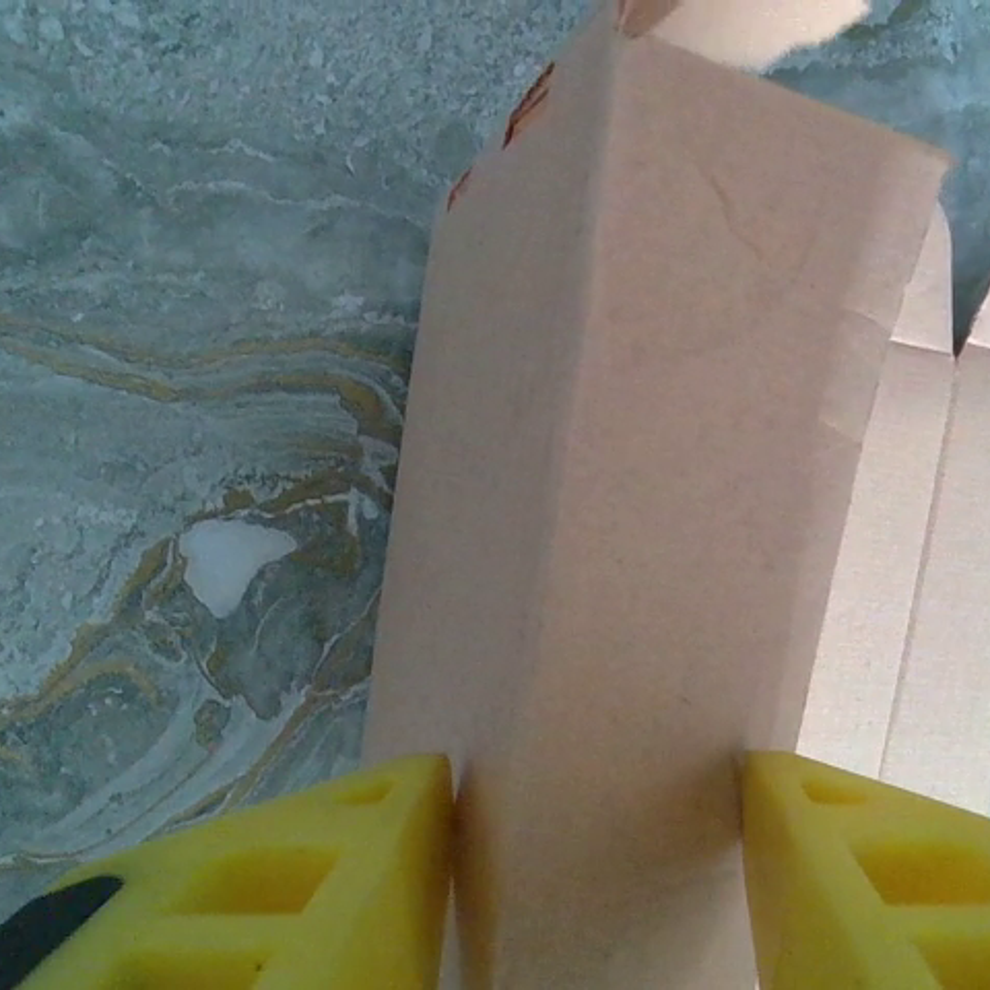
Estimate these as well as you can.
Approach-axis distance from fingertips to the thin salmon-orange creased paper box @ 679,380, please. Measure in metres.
0.007 metres
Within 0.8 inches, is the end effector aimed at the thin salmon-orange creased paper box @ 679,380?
no
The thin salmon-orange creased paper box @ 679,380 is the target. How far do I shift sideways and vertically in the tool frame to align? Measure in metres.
0.008 metres right, then 0.048 metres up
